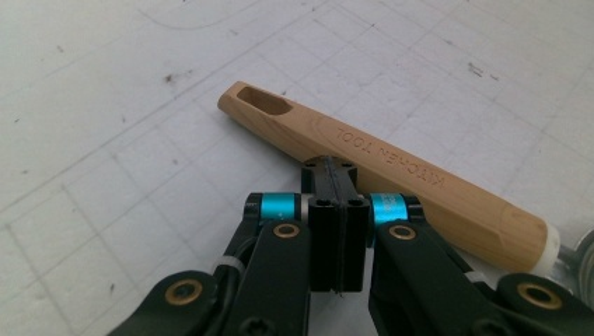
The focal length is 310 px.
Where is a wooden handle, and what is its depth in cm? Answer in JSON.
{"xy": [489, 227], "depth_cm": 9.9}
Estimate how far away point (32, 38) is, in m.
0.146
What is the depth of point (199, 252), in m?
0.103
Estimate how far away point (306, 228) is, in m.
0.066
